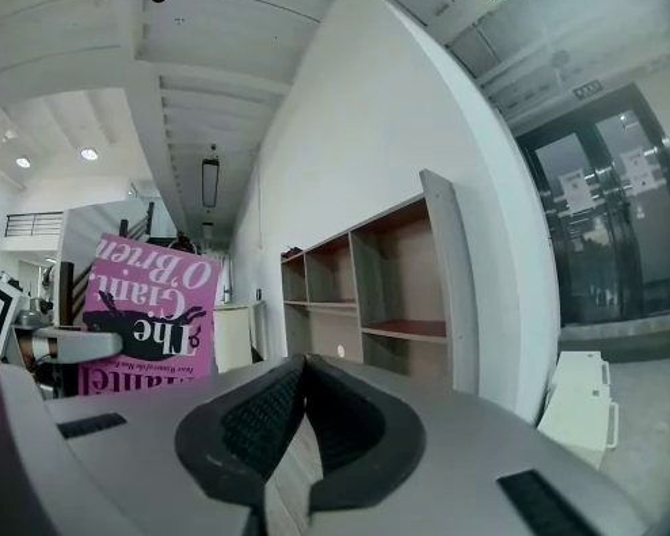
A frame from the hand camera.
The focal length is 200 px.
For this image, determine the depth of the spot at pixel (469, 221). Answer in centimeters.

Depth: 42.3 cm.

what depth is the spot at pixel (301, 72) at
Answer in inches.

I'd say 44.1 in.

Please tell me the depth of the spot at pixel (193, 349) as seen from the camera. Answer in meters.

0.215 m, roughly.

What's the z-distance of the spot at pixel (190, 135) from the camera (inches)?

I'd say 64.5 in.

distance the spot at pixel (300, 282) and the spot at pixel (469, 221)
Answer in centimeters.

Just about 87.5 cm.

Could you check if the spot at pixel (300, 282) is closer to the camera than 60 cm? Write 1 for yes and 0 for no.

0

